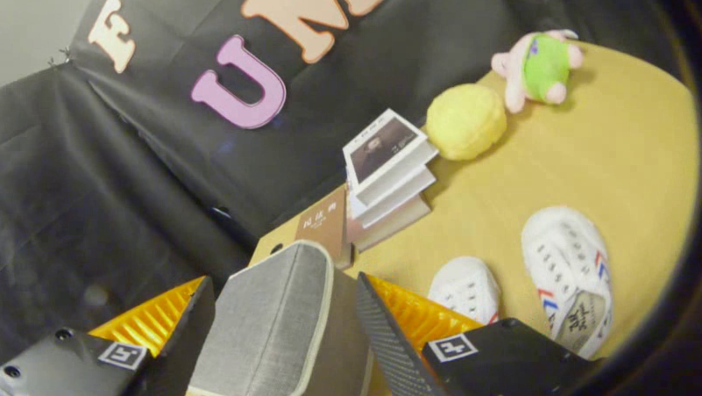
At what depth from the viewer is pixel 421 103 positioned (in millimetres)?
850

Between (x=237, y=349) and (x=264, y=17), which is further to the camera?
(x=264, y=17)

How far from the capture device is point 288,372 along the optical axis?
0.738ft

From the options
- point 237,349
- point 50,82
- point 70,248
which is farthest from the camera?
point 50,82

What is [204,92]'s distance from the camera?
2.958 feet

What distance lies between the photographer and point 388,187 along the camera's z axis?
533 millimetres

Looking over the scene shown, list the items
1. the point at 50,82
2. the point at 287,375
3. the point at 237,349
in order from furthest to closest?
the point at 50,82, the point at 237,349, the point at 287,375

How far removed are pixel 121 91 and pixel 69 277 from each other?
97.1 cm

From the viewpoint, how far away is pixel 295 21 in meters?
0.718

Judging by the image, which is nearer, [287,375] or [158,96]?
[287,375]

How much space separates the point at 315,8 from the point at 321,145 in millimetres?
535

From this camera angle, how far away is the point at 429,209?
53.0 cm

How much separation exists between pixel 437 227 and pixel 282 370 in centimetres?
36.5

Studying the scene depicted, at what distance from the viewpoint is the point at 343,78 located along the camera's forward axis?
32.76 inches

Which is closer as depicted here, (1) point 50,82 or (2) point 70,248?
(2) point 70,248

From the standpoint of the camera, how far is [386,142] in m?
0.615

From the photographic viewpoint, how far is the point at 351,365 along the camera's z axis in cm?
30.1

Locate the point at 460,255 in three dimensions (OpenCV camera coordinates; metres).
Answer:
(0.173, 0.102, 0.418)

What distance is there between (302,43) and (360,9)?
8.87 inches

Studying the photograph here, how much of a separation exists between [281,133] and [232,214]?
0.461 metres

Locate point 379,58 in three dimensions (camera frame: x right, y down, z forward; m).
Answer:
(0.109, -0.475, 0.777)

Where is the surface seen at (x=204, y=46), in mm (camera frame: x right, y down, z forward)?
(-494, -618, 786)

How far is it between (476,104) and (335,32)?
52.7 centimetres
